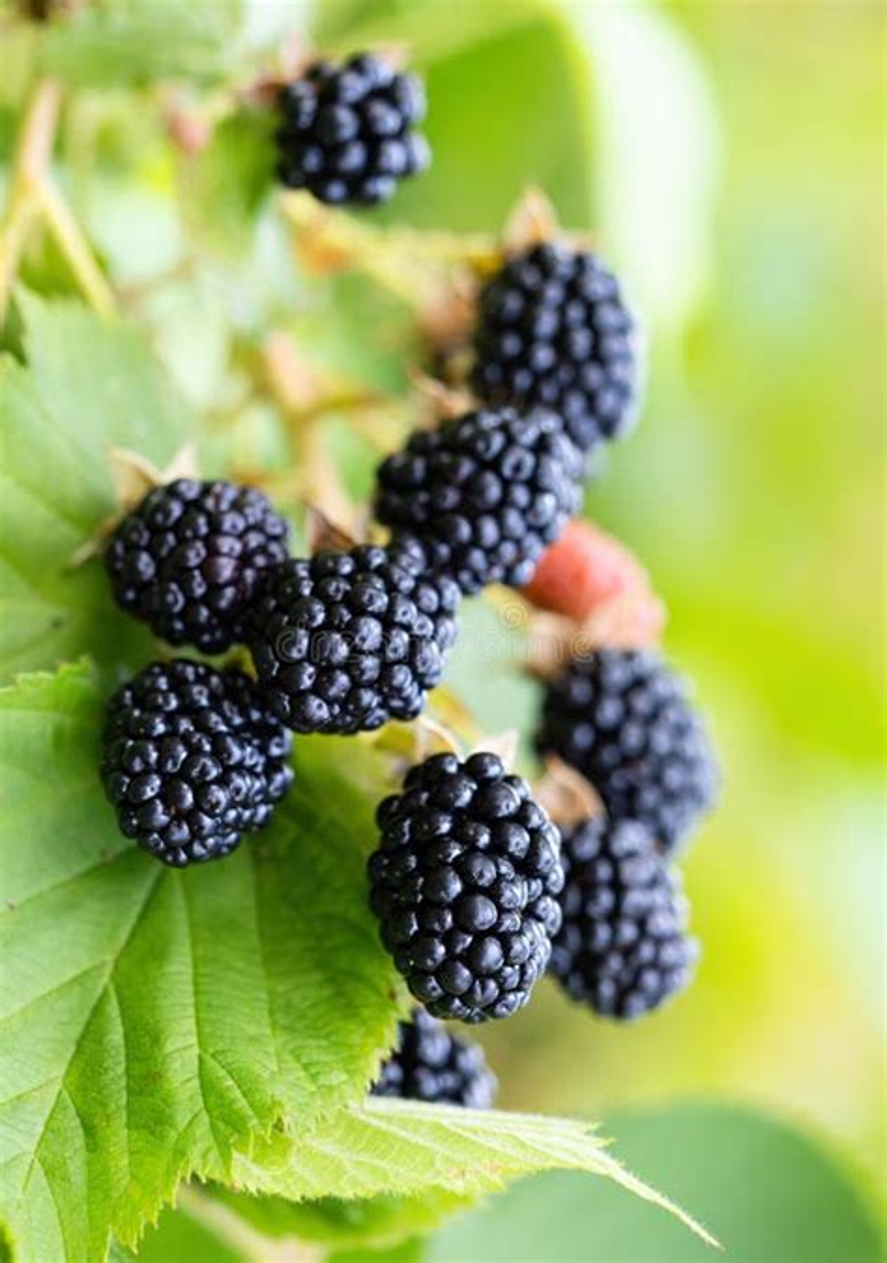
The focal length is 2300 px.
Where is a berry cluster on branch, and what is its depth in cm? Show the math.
Pixel: (401, 629)
Edges: (363, 53), (483, 1101)
Apparent size = sqrt((483 - 363)**2 + (1101 - 53)**2) = 1055 px
Physical size ~ 10.6 cm
Depth = focal length * physical size / apparent size = 2300 * 10.6 / 1055 = 23.1 cm
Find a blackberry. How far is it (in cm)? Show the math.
Pixel: (466, 885)
Edges: (453, 754), (478, 1020)
Apparent size = sqrt((478 - 453)**2 + (1020 - 754)**2) = 267 px
Physical size ~ 2.4 cm
Depth = focal length * physical size / apparent size = 2300 * 2.4 / 267 = 20.7 cm
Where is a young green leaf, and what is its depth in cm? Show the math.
Pixel: (429, 1153)
Edges: (238, 1157), (702, 1228)
Apparent size = sqrt((702 - 238)**2 + (1228 - 1157)**2) = 469 px
Physical size ~ 4.4 cm
Depth = focal length * physical size / apparent size = 2300 * 4.4 / 469 = 21.6 cm
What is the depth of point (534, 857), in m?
0.212
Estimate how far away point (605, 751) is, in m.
0.262
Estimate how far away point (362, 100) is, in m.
0.260
